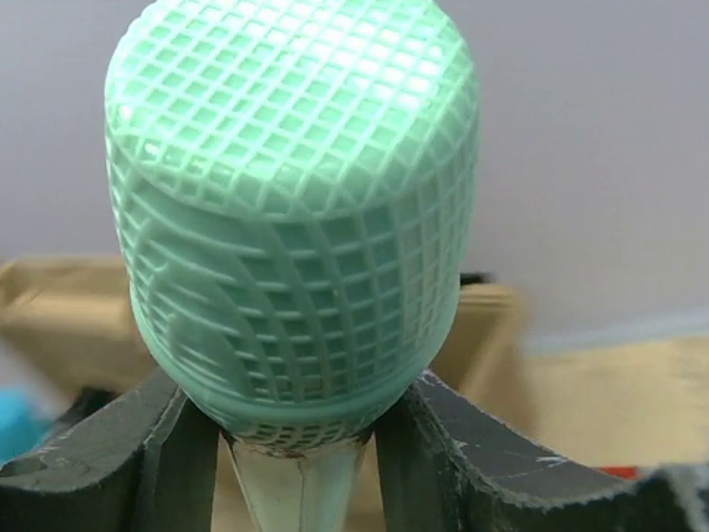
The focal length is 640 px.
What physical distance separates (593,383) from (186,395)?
719 millimetres

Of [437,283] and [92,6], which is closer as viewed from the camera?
[437,283]

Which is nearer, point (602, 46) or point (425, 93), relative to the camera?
point (425, 93)

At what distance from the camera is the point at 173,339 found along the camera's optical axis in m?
0.080

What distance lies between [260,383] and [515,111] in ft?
2.076

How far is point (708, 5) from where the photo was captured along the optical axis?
22.78 inches

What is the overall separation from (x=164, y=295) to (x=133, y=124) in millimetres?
20

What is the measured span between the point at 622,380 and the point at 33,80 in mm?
777

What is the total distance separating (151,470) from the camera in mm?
77

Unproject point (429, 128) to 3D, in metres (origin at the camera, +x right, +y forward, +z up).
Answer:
(0.008, 0.066, 0.014)

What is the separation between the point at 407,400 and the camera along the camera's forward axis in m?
0.102

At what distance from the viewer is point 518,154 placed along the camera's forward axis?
2.267 ft

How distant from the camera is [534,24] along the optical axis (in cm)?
61.3

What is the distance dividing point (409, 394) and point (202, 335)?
41 millimetres

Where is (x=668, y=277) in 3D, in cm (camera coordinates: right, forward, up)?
(35.4, 75.1, -1.4)

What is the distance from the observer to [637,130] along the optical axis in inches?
25.80

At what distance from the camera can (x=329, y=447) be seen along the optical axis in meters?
0.105

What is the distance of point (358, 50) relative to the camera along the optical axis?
0.069 meters

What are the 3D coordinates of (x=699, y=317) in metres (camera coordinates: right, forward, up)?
(0.397, 0.768, -0.060)

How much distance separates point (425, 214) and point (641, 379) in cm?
73.6

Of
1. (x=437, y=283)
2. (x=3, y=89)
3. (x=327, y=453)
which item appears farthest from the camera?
(x=3, y=89)

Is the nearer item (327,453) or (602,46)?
(327,453)

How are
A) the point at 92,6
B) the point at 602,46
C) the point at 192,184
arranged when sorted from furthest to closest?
the point at 92,6 > the point at 602,46 > the point at 192,184
